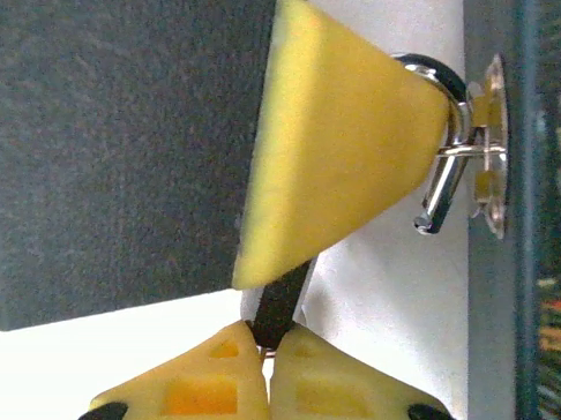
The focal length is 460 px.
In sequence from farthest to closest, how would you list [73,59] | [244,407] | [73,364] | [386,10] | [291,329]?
[73,364] → [386,10] → [291,329] → [244,407] → [73,59]

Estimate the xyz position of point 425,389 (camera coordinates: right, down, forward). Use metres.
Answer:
(0.041, 0.050, 0.131)

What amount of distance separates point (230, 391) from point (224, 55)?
0.168ft

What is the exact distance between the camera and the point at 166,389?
0.07 metres

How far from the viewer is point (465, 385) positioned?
12.8 cm

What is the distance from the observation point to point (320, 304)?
13.8 centimetres

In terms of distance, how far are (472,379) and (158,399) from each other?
7.9 centimetres

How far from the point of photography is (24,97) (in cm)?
4.4

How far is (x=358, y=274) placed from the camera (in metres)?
0.13

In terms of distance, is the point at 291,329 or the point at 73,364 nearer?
the point at 291,329

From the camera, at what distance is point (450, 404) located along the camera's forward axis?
0.425ft

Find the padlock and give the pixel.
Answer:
(443, 192)

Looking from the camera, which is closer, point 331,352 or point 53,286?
point 53,286

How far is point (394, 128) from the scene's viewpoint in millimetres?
62

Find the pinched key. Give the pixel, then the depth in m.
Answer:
[281,309], 0.089 m

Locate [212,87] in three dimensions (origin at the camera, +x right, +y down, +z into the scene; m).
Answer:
(-0.007, -0.013, 0.047)

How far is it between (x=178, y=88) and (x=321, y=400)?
0.05 m

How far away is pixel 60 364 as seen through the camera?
0.17 m

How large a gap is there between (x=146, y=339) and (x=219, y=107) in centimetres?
13.1
